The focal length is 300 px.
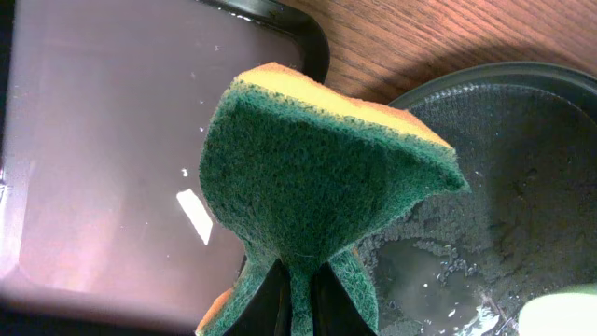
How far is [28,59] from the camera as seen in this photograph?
0.598 ft

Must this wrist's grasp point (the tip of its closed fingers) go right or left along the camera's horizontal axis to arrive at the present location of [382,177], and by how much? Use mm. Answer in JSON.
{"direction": "right", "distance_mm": 22}

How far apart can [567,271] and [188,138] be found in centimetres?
38.1

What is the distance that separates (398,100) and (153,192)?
18.5cm

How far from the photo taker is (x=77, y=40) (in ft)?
0.603

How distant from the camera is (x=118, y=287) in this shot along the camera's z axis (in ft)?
0.775

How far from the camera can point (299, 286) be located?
87 mm

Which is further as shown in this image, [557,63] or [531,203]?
[531,203]

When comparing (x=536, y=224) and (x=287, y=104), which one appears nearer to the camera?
(x=287, y=104)

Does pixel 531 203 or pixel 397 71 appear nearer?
pixel 397 71

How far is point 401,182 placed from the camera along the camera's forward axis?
0.077 m

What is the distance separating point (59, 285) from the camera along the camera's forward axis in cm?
22.8

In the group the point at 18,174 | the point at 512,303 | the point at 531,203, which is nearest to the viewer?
the point at 18,174

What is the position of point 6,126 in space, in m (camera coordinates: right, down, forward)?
(-0.187, -0.027, 0.191)

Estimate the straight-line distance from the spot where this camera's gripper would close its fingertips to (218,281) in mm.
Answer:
176

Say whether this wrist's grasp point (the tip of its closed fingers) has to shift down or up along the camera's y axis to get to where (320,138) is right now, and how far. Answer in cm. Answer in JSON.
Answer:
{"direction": "up", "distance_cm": 4.1}

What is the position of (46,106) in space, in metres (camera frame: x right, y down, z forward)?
(-0.163, -0.039, 0.191)

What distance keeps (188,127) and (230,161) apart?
0.145 m

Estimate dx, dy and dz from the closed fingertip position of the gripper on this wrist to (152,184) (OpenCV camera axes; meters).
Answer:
(-0.105, -0.022, 0.121)

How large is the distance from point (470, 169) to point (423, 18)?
4.97 inches

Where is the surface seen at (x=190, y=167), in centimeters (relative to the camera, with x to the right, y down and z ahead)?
(-7.9, -0.1, 21.7)

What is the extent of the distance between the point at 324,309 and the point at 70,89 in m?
0.213

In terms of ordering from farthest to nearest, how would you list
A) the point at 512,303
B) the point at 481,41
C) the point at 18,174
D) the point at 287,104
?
the point at 512,303
the point at 481,41
the point at 18,174
the point at 287,104

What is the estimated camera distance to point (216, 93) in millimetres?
205

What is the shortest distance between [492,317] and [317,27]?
0.327m

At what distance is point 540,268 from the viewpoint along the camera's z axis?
0.297 meters

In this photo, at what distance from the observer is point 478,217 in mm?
268
